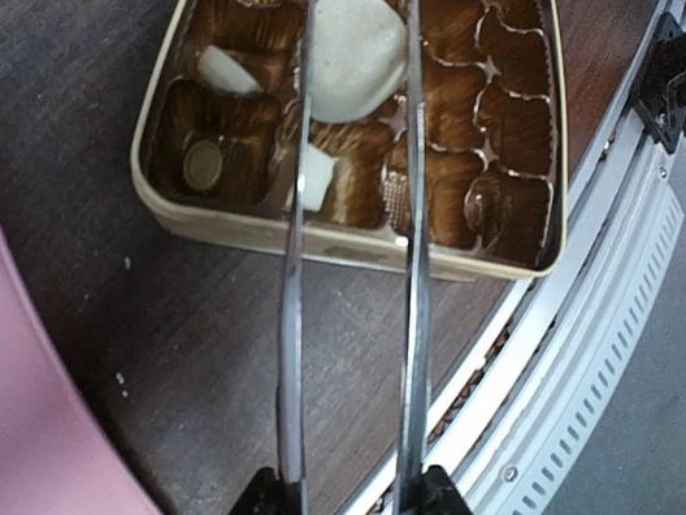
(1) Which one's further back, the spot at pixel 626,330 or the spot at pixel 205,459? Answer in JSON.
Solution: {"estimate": "spot at pixel 626,330"}
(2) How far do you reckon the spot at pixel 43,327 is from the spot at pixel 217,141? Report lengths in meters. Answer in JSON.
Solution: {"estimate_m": 0.113}
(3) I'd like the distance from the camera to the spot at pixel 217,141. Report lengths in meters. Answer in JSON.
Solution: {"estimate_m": 0.177}
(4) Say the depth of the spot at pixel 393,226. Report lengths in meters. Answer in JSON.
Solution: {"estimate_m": 0.161}
